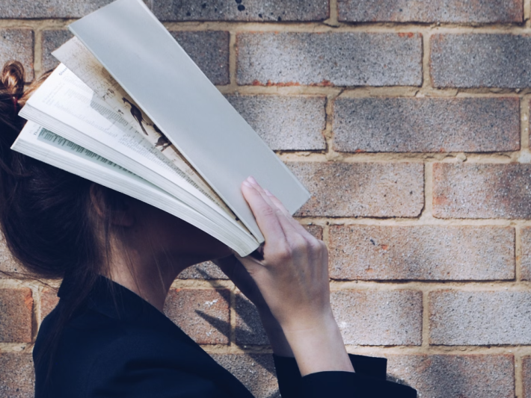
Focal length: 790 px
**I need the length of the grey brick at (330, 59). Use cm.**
21.3

